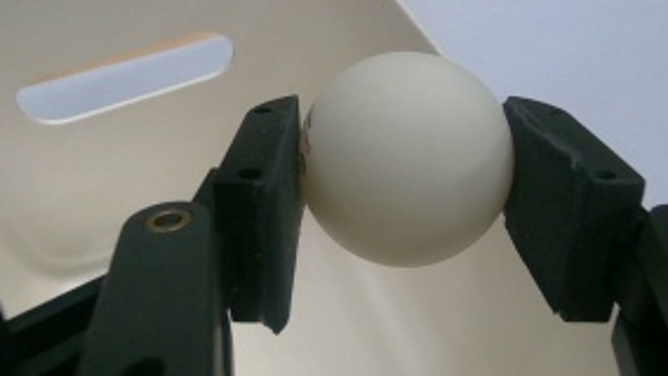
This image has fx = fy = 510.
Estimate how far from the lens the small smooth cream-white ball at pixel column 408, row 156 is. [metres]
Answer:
0.099
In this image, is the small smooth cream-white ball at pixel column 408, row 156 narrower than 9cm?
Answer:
yep
